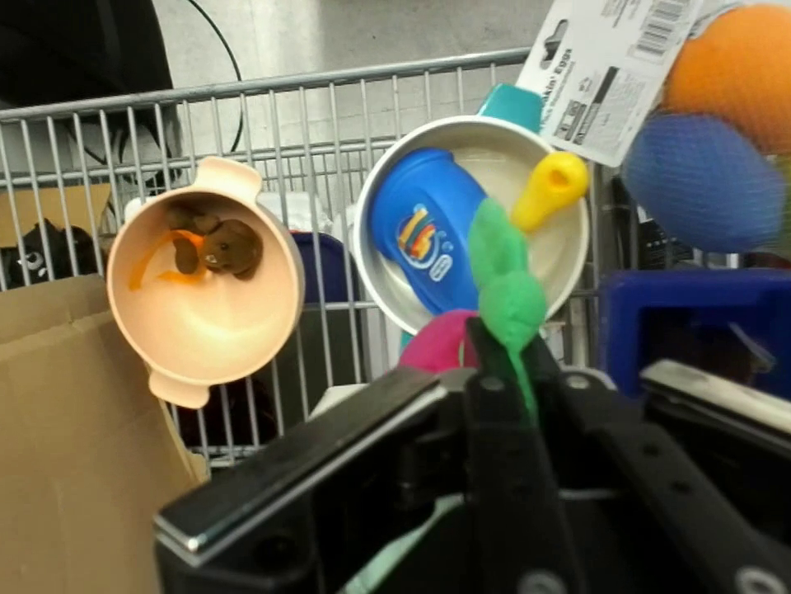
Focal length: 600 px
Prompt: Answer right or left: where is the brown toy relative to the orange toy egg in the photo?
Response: left

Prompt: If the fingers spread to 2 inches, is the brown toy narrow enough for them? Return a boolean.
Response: true

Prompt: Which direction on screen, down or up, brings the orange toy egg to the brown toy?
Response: down

